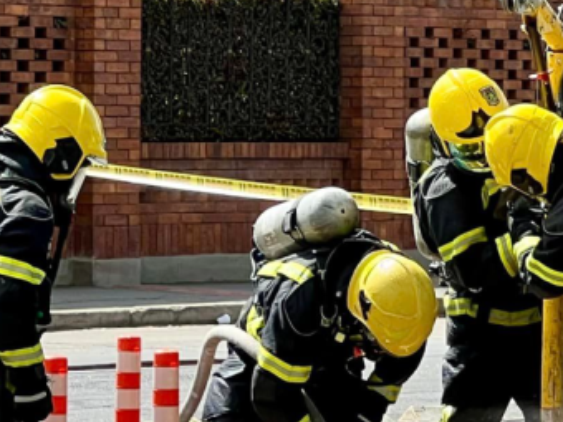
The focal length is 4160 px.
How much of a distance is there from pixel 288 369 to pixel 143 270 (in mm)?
21985

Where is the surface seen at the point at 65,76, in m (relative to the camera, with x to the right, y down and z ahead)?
(-1.85, -1.15, 35.63)

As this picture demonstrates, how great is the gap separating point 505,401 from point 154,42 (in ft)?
68.5

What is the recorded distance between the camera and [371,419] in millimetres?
15052

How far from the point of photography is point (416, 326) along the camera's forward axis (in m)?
14.2

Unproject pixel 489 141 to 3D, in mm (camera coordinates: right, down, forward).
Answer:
(728, -244, 14551)

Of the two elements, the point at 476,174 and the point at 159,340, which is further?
the point at 159,340

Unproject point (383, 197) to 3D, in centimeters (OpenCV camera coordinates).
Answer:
(83, -11, 3387)

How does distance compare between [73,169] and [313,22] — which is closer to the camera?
[73,169]

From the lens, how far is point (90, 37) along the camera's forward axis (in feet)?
116

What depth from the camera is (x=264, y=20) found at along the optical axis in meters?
37.2

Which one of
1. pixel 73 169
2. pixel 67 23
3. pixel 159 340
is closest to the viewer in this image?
pixel 73 169

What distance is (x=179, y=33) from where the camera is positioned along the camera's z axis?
120 ft

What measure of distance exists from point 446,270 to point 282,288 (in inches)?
49.4

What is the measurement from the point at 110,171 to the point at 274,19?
5.24 metres

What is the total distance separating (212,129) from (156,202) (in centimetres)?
107

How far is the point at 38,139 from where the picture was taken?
42.4 ft

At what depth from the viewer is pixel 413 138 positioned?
16471mm

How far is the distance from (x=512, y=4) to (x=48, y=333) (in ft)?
51.3

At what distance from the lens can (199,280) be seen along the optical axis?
36830mm

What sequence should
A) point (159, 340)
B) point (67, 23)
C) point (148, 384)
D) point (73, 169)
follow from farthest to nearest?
point (67, 23) → point (159, 340) → point (148, 384) → point (73, 169)

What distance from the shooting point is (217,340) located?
15.6m
